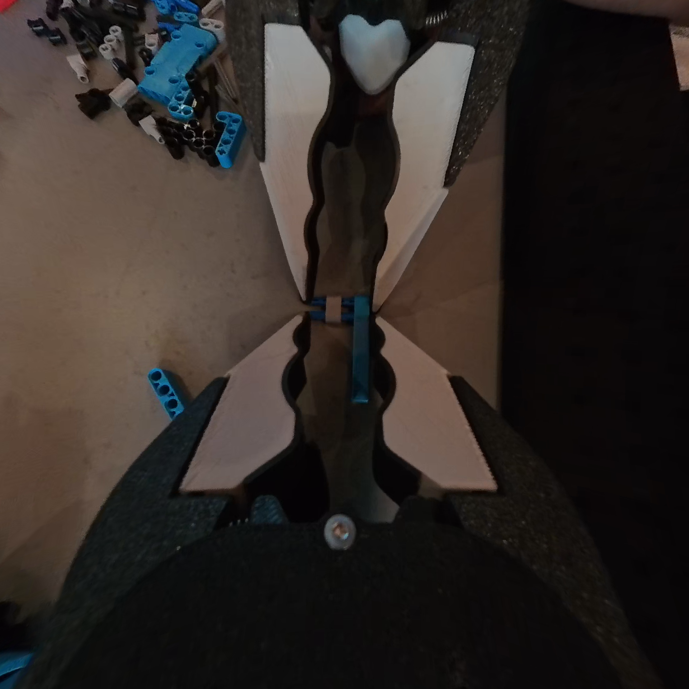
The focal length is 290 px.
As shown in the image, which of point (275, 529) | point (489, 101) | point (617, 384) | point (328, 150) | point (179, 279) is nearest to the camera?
point (275, 529)

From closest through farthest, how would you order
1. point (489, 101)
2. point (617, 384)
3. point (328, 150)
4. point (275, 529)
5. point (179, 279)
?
point (275, 529) → point (489, 101) → point (617, 384) → point (179, 279) → point (328, 150)

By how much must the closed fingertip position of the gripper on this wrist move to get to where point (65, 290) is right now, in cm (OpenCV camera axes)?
(-14.8, -1.4, 0.0)

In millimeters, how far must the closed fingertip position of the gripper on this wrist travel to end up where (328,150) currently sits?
109

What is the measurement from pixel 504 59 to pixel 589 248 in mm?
102

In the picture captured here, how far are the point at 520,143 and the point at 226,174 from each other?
177 mm

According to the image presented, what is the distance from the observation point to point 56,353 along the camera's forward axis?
14.6 centimetres

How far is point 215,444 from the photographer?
72 millimetres

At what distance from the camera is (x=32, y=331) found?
148 millimetres

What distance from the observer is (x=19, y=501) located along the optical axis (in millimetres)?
131

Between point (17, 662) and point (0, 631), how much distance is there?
0.106 feet

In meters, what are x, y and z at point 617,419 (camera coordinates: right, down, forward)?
(0.123, 0.034, 0.130)

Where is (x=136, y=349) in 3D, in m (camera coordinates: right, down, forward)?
(-0.107, 0.002, 0.148)

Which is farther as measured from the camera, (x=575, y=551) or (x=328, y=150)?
(x=328, y=150)

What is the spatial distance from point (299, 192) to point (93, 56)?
0.20m

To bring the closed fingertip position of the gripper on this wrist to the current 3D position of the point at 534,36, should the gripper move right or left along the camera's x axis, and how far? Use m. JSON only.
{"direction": "right", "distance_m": 0.122}

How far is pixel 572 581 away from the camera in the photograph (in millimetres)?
49

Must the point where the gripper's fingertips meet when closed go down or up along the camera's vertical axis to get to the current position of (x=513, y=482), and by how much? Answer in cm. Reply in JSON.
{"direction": "down", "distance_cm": 4.5}

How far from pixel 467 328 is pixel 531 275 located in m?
0.04

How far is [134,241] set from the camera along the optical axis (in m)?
0.16

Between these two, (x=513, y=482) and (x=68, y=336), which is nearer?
(x=513, y=482)

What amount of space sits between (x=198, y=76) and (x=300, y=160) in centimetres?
13.9

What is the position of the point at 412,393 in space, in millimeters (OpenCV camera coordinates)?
(20, 15, 87)

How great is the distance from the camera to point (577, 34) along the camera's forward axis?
18.2cm

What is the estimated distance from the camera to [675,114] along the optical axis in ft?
0.55

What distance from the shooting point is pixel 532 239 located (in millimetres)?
156

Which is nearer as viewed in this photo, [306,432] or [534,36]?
[306,432]
